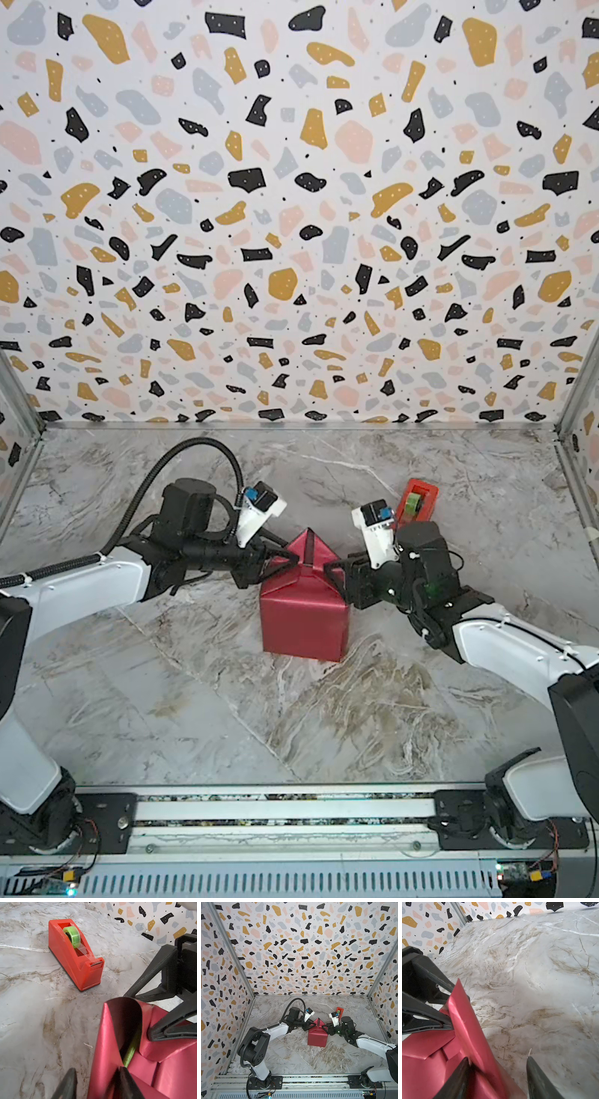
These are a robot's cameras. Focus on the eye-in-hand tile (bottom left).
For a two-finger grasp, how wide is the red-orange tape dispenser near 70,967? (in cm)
7.6 centimeters
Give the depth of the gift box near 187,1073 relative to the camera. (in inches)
5.3 inches
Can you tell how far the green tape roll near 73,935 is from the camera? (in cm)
26.3 centimeters
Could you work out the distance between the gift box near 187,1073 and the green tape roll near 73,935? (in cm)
27.8 centimeters
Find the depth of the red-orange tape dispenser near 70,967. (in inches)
10.9 inches
